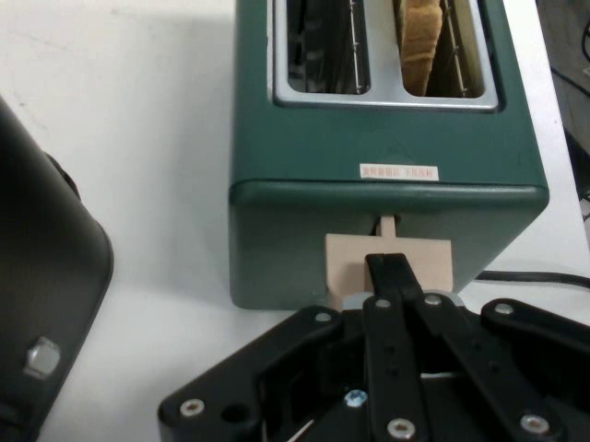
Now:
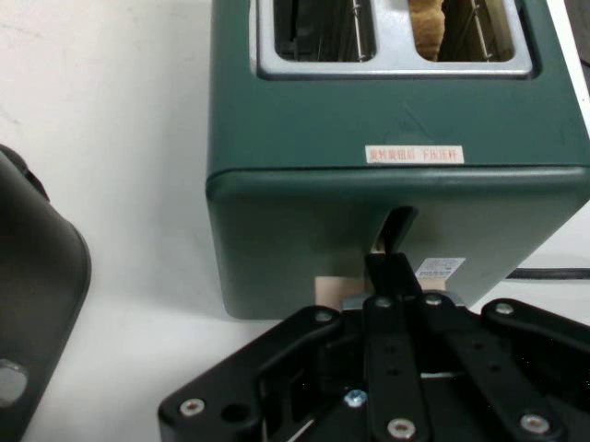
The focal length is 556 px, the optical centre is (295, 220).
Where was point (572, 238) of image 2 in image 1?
[540, 247]
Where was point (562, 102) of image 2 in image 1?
[521, 133]
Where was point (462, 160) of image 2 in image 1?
[437, 178]
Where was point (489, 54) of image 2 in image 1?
[464, 88]
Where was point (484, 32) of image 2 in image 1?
[461, 70]
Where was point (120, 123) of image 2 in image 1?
[139, 132]
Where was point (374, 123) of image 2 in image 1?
[367, 146]
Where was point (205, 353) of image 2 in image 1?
[212, 338]
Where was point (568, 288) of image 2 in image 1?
[535, 291]
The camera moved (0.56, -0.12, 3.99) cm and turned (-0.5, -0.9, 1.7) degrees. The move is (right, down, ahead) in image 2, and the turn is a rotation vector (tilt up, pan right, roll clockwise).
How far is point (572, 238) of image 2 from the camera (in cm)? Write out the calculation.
In image 1: (540, 247)
Lens distortion: small
Without the rotation = (540, 247) rotated by (0.5, 0.9, -1.7) degrees = (551, 235)
Disparity in x = 551 − 572 = -21 px
Pixels from centre = 551 − 295 = 256 px
Depth = (focal length × move right − pixels from centre × move ahead) / disparity = (556 × 0.56 − 256 × 3.99) / (-21) = (311.36 − 1021.44) / (-21) = -710.08 / (-21) = 33.8 cm
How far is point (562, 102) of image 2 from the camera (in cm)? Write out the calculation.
In image 1: (521, 133)
Lens distortion: small
Without the rotation = (521, 133) rotated by (0.5, 0.9, -1.7) degrees = (529, 121)
Disparity in x = 529 − 562 = -33 px
Pixels from centre = 529 − 295 = 234 px
Depth = (focal length × move right − pixels from centre × move ahead) / disparity = (556 × 0.56 − 234 × 3.99) / (-33) = (311.36 − 933.66) / (-33) = -622.3 / (-33) = 18.9 cm
